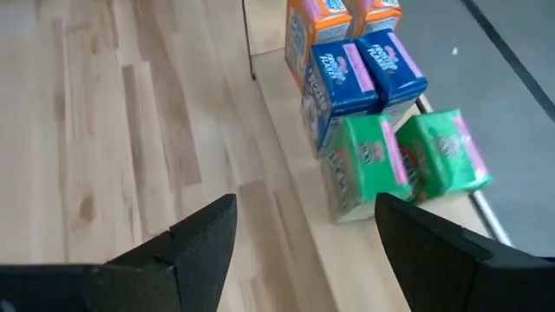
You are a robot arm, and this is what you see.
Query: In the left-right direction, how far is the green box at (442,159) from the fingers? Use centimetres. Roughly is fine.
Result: Estimate: 12 centimetres to the right.
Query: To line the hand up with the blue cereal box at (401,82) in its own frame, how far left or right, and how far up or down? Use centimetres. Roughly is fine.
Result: Go 9 centimetres to the right and 3 centimetres up.
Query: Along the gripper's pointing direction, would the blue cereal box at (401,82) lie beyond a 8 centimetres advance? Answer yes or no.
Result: Yes
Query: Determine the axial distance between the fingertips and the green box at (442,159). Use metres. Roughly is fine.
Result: 0.11 metres or so.
